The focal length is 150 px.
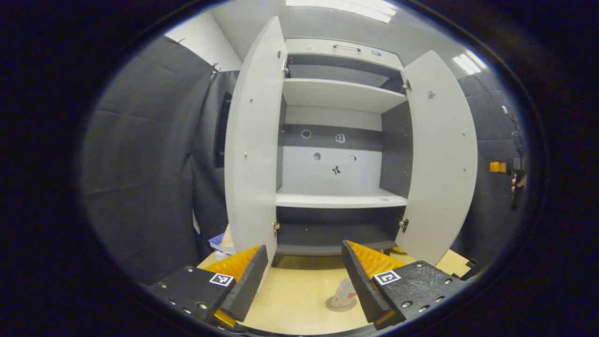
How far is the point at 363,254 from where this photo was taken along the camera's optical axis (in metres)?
0.105

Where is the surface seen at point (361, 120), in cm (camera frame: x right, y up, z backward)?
(32.8, 29.4, -68.9)

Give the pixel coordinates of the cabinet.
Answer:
(337, 200)

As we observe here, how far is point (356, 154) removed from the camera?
0.710m

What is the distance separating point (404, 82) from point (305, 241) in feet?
2.816

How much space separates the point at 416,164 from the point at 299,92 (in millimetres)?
560

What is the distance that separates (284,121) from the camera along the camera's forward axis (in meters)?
0.671

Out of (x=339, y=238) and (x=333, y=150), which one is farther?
(x=333, y=150)

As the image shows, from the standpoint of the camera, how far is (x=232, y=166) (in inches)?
7.18

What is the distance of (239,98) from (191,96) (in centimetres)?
119.1

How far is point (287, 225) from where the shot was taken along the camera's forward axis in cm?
64.7

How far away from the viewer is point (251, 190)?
0.818 ft

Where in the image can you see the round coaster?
(338, 306)

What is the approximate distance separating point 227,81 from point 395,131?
4.346 ft

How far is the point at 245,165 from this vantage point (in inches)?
8.80

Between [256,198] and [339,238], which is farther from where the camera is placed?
[339,238]

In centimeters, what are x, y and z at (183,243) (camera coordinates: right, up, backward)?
(-83.8, -59.5, -71.5)

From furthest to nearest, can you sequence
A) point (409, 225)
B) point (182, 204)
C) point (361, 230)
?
point (182, 204) > point (361, 230) > point (409, 225)

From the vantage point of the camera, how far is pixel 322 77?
0.636 meters
